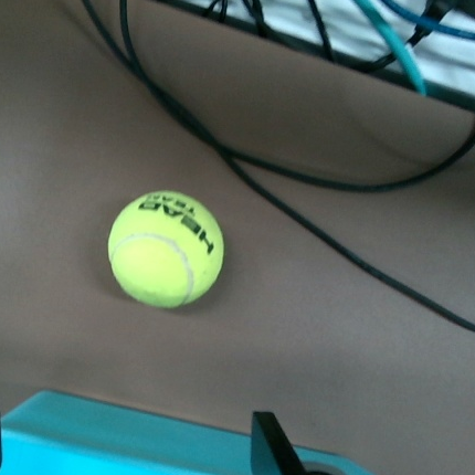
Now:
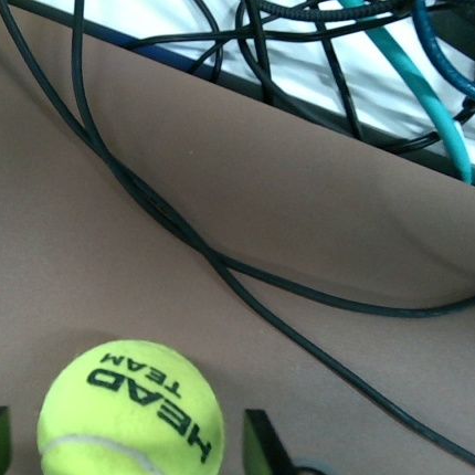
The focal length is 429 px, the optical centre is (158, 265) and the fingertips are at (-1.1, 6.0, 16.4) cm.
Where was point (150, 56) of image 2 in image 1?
[173, 5]
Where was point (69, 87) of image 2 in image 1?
[118, 30]
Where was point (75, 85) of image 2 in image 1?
[122, 28]
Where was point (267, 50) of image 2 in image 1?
out of view
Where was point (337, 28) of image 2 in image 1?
out of view
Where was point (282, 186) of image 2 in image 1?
[271, 98]
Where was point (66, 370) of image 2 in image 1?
[125, 207]
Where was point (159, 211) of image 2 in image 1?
[181, 116]
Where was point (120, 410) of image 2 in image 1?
[158, 219]
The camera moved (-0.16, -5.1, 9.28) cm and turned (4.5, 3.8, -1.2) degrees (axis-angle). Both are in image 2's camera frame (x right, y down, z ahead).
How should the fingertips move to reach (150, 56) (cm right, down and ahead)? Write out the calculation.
Same point in image 1: (173, 5)
Lens distortion: small
With the camera's turn undone = (173, 5) rotated by (-4.5, -3.8, 1.2) degrees = (149, 49)
Disparity in y = 49 - 56 = -7 px, too small to triangulate
Depth ≈ 22.0 cm
Right of the camera = (x - centre x) · depth / focal length = (150 - 158) · 22.0 / 429 = -0.4 cm
Down from the camera = (y - centre y) · depth / focal length = (56 - 265) · 22.0 / 429 = -10.7 cm
Offset = (right, down, depth) - fingertips = (-0.4, -10.7, 22.0) - (-1.1, 6.0, 16.4) = (0.7, -16.7, 5.6) cm
Would the fingertips close on that exact spot? no
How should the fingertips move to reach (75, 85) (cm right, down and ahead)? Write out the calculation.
Same point in image 1: (122, 28)
Lens distortion: small
With the camera's turn undone = (122, 28) rotated by (-4.5, -3.8, 1.2) degrees = (100, 68)
Disparity in x = 100 - 75 = 25 px
Pixels from centre = 100 - 158 = -58 px
Depth = (focal length · move right - pixels from centre · move ahead) / disparity = (429 · (-0.16) - (-58) · 9.28) / 25 = (-68.64 - (-538.24)) / 25 = 469.6 / 25 = 18.8 cm
Right of the camera = (x - centre x) · depth / focal length = (75 - 158) · 18.8 / 429 = -3.6 cm
Down from the camera = (y - centre y) · depth / focal length = (85 - 265) · 18.8 / 429 = -7.9 cm
Offset = (right, down, depth) - fingertips = (-3.6, -7.9, 18.8) - (-1.1, 6.0, 16.4) = (-2.5, -13.9, 2.4) cm
Would the fingertips close on that exact spot? no
